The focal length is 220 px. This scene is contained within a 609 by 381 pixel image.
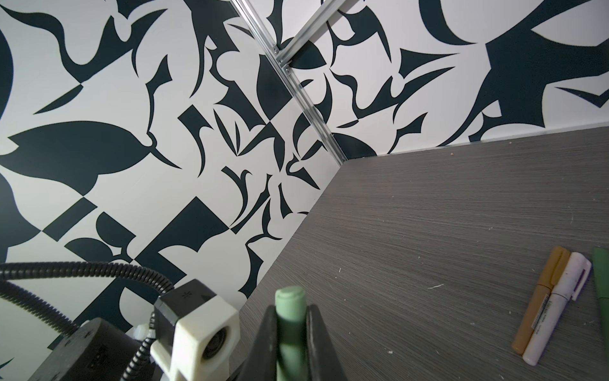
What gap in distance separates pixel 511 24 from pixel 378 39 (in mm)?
227

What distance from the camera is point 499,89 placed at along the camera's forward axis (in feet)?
1.483

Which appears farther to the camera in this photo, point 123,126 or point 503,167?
point 123,126

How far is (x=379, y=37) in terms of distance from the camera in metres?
0.510

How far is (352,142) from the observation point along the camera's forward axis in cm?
79.5

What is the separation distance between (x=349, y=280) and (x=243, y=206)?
1.277 feet

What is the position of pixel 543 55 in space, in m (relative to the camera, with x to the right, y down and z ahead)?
(0.396, -0.209, 0.387)

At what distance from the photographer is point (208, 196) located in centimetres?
61.7

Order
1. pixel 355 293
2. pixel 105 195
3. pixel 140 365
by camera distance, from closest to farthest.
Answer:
1. pixel 140 365
2. pixel 355 293
3. pixel 105 195

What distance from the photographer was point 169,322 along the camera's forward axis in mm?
119

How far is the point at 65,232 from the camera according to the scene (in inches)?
17.56

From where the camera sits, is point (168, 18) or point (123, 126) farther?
point (168, 18)

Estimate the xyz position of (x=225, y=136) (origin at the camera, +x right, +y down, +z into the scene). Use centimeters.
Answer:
(-24.2, -15.2, 64.2)

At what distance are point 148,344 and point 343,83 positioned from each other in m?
0.682

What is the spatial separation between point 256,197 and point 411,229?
456 millimetres

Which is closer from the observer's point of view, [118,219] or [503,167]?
[503,167]

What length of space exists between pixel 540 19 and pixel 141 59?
2.617 ft

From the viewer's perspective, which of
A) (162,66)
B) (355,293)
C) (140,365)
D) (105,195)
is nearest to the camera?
(140,365)

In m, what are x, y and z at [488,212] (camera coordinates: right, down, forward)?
(0.308, 0.035, 0.382)

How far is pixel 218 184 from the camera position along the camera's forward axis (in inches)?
24.91

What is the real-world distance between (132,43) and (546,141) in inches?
35.40

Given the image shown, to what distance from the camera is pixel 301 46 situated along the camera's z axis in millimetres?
612

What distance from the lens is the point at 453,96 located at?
0.505 m
